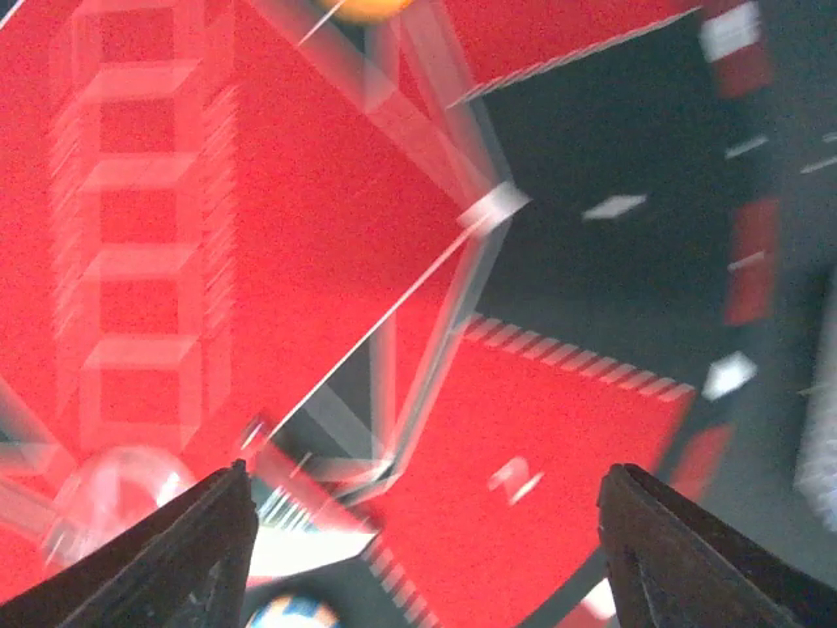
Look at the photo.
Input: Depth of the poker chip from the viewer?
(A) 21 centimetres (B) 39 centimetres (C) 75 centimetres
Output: A
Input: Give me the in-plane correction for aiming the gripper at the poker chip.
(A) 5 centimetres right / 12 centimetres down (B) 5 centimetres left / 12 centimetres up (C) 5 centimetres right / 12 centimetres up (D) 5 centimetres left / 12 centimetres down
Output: D
